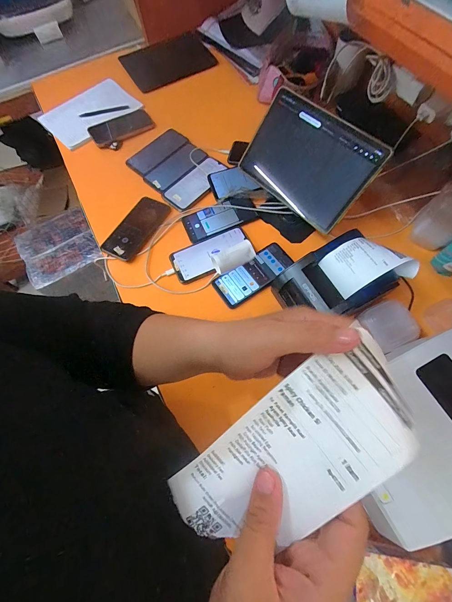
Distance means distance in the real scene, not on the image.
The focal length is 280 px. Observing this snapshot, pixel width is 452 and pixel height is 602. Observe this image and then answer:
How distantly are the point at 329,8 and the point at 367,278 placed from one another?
32.6 centimetres

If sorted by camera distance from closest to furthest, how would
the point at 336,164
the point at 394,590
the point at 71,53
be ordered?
the point at 394,590 < the point at 336,164 < the point at 71,53

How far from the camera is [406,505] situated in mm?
301

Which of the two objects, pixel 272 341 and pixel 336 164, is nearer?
pixel 272 341

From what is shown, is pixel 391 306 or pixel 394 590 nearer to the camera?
pixel 394 590

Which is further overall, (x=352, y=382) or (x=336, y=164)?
(x=336, y=164)

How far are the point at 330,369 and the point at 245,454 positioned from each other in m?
0.08

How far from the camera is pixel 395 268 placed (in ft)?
1.41

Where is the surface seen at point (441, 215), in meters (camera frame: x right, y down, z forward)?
(0.400, -0.158, 0.517)

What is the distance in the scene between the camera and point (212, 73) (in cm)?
81.3

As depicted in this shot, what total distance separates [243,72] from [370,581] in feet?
3.62

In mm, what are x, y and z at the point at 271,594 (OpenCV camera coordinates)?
(24, 157, 149)

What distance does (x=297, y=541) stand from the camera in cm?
17.2

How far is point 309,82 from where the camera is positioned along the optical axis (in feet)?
2.07

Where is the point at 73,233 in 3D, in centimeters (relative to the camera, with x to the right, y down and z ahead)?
(-69.8, -31.0, 128.0)

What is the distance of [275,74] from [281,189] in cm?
30.2

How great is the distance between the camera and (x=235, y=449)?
189mm

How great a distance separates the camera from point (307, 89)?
25.28 inches

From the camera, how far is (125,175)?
75.8 cm

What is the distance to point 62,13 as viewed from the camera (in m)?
0.87

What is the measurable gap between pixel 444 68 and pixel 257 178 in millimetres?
391

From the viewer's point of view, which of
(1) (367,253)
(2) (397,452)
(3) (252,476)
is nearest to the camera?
(2) (397,452)

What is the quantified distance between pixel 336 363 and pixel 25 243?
150.4cm
